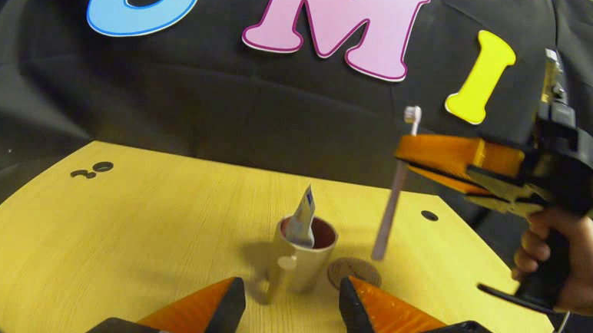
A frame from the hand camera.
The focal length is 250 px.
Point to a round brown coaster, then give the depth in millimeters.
(353, 270), 363 millimetres
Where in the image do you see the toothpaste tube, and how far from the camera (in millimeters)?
(303, 217), 277 millimetres
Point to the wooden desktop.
(129, 244)
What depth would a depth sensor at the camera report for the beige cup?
264 millimetres
